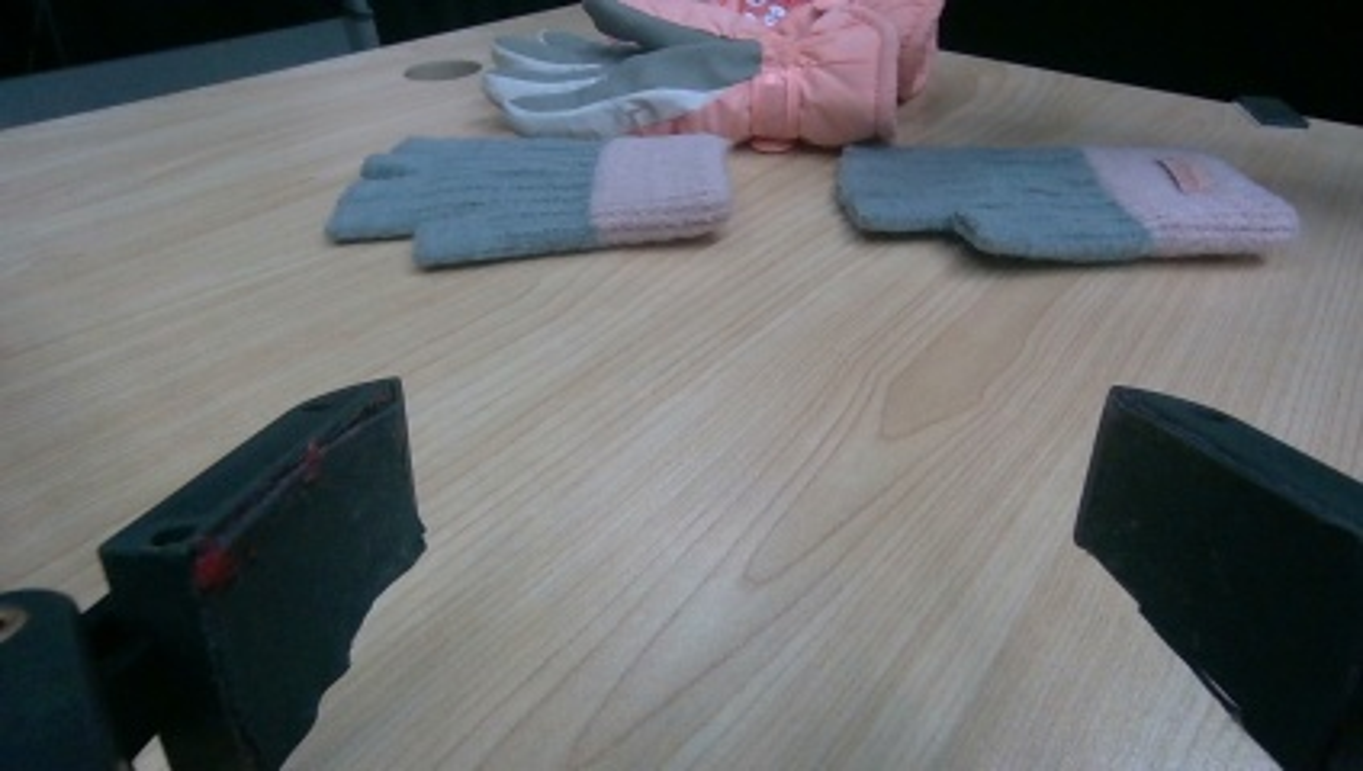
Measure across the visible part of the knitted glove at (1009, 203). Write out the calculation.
True span ≈ 16.0 cm
Opposite edges: (843, 203), (1287, 203)
Span in pixels = 1287 - 843 = 444 px
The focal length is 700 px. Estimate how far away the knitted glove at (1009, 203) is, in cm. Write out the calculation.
Distance = focal length · true span / span in pixels = 700 · 16.0 / 444 = 25.2 cm
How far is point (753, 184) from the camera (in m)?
0.309
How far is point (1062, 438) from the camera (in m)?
0.183
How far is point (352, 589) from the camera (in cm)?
7.8
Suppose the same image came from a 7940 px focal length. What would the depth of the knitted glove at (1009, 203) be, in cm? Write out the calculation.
Distance = focal length · true span / span in pixels = 7940 · 16.0 / 444 = 286.1 cm
